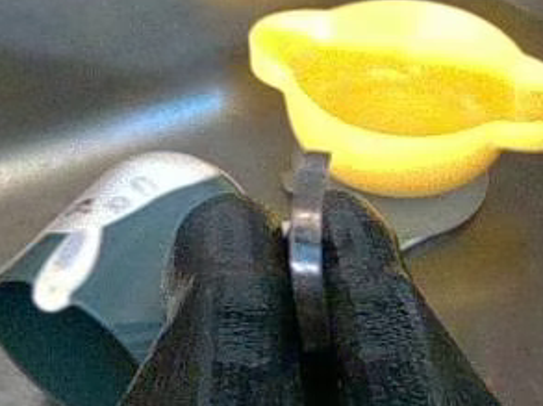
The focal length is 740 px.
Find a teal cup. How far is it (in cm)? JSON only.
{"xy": [89, 288], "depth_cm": 25.4}
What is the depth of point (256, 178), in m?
0.374
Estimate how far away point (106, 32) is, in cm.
34.9
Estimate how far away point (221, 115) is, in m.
0.392
